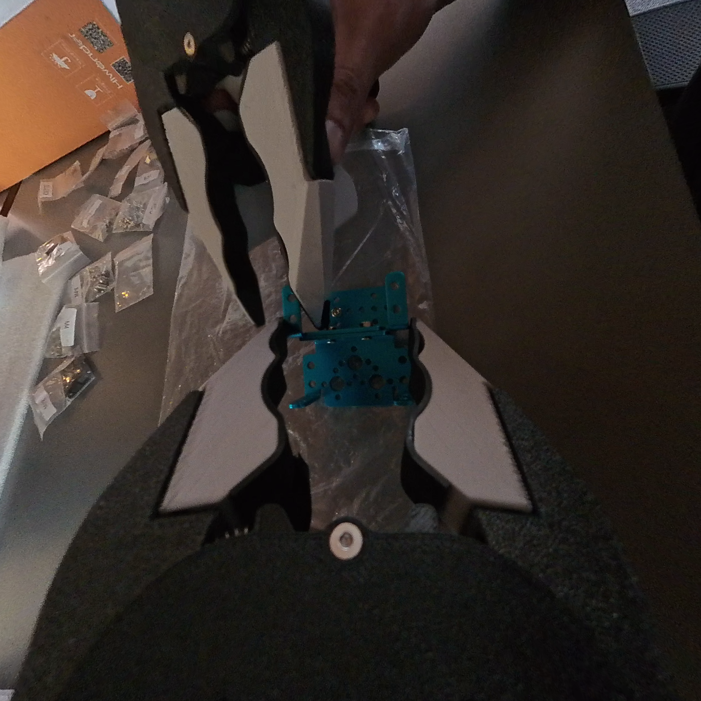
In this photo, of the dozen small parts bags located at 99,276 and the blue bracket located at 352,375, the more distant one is the dozen small parts bags.
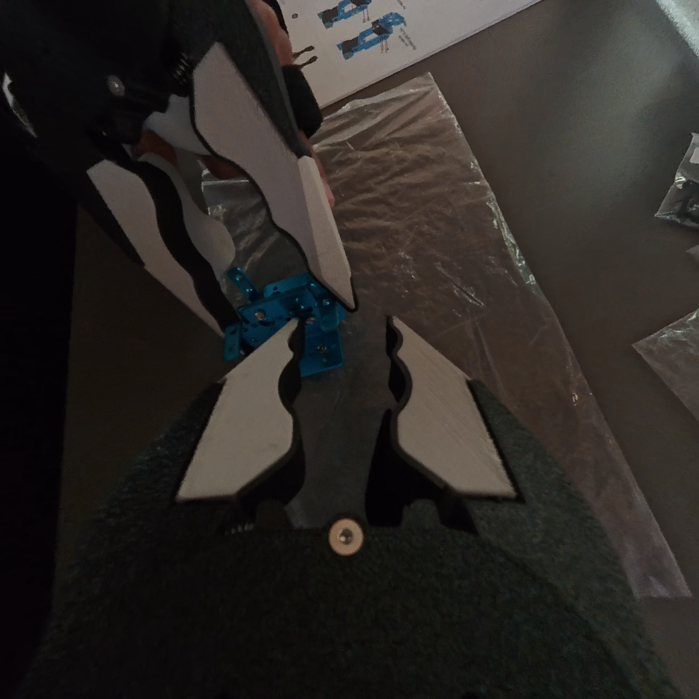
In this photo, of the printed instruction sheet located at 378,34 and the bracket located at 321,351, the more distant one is the printed instruction sheet.
